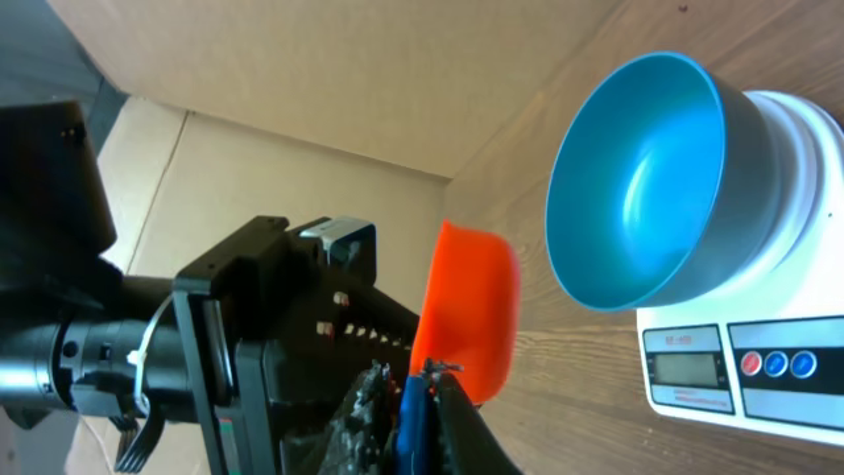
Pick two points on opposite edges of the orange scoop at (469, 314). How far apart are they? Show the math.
Real size ~ 2.7 cm
Opposite edges: (424, 304), (516, 325)
Size in the image = sqrt((516 - 424)**2 + (325 - 304)**2) = 94 px
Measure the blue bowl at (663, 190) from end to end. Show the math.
Real size ~ 15.2 cm
Opposite edges: (583, 303), (731, 88)
Size in the image = sqrt((731 - 583)**2 + (303 - 88)**2) = 261 px
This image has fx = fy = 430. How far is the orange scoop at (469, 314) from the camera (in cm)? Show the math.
Depth = focal length * real size / size in the image = 430 * 2.7 / 94 = 12.4 cm
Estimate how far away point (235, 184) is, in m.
0.897
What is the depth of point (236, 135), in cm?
91.5
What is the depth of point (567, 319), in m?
0.475
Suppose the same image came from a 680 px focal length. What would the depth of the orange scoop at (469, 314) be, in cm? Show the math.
Depth = focal length * real size / size in the image = 680 * 2.7 / 94 = 19.5 cm
